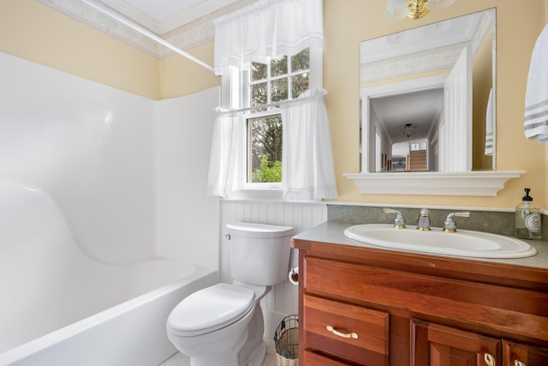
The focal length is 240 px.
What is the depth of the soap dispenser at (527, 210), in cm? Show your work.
Endpoints: (527, 187), (527, 239)
Physical size: about 22.2 cm
Apparent size = 239 - 187 = 52 px
Depth = focal length * physical size / apparent size = 240 * 22.2 / 52 = 102.5 cm
